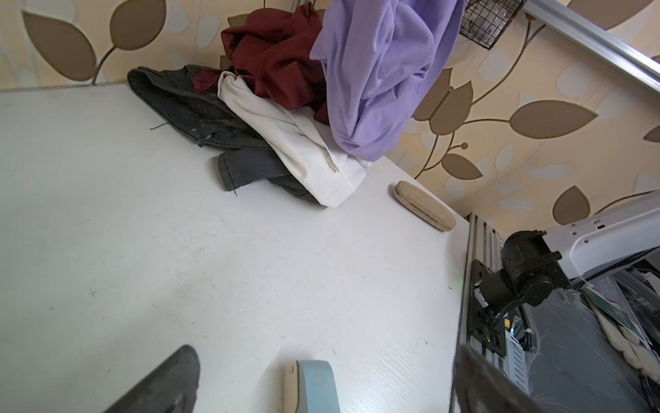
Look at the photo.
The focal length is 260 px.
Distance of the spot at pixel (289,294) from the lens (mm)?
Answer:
332
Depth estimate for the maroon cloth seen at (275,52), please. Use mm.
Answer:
424
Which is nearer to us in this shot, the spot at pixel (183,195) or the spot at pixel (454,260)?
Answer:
spot at pixel (183,195)
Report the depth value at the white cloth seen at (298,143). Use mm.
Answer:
406
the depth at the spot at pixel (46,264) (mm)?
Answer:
242
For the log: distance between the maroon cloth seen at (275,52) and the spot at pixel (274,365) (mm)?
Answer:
425
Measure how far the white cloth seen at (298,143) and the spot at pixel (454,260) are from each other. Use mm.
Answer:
397
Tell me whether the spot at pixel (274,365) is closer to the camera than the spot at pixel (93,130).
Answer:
yes
